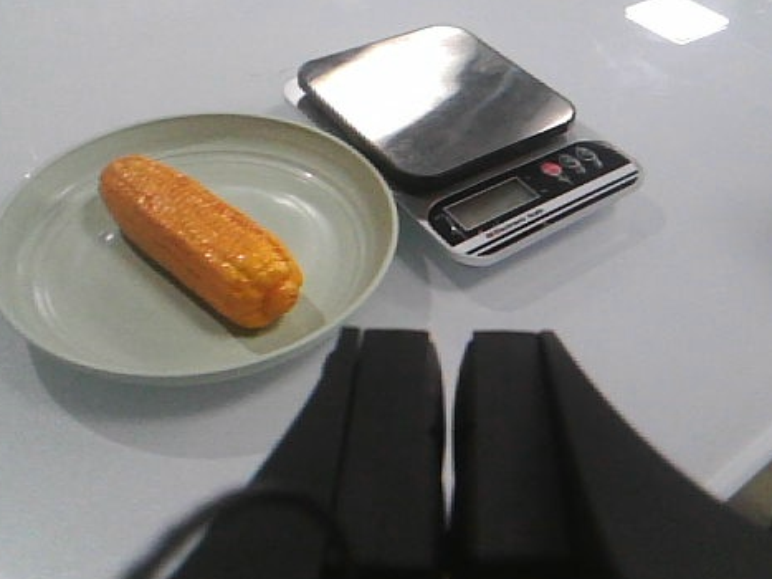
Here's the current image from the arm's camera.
Say the corn is blown leftward. Does it drift toward the middle or the edge of the image? the edge
Is the corn lost if only the left half of the frame is kept? no
